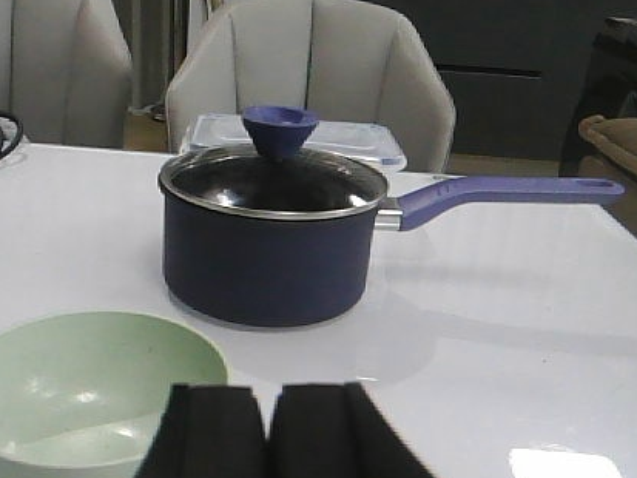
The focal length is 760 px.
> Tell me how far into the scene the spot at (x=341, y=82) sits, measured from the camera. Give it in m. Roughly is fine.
1.38 meters
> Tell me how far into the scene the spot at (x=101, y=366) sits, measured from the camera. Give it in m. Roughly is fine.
0.44 meters
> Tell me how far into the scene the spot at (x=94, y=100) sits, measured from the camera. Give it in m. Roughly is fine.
1.46 meters
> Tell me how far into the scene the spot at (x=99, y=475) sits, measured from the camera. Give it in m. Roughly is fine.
0.32 meters
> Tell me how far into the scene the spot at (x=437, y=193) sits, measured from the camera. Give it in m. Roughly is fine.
0.59 meters
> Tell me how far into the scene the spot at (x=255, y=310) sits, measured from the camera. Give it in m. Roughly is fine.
0.53 meters
